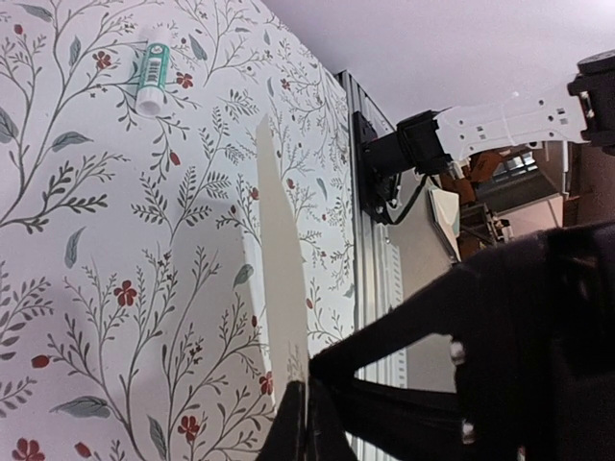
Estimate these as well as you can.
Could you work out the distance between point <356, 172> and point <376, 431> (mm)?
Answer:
409 millimetres.
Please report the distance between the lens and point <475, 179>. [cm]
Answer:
405.6 centimetres.
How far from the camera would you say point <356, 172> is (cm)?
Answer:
46.4 centimetres.
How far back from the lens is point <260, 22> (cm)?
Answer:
38.1 centimetres.
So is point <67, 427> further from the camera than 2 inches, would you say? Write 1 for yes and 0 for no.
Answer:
1
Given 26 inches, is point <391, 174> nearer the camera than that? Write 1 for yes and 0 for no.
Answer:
1
